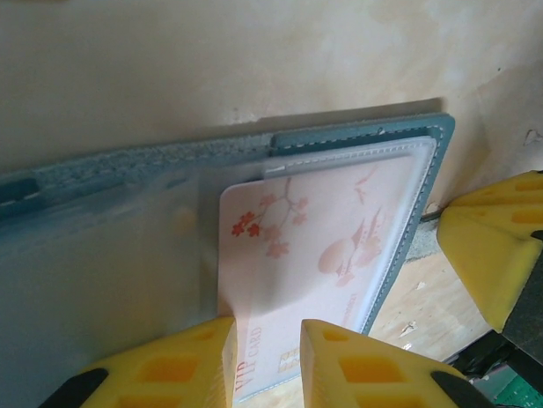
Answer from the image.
(1) does the spot at (500,23) sit closer to the lens than the spot at (22,337) does
Write 1 for yes and 0 for no.
Solution: 0
(2) Say the depth of the spot at (118,336). Report lengths in inches. Digits only.
Solution: 3.1
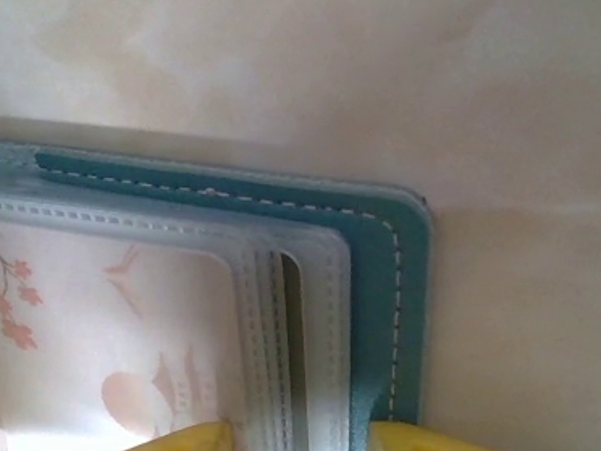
(3) Say the depth of the spot at (335,395). Report lengths in inches. Digits only.
Solution: 3.4
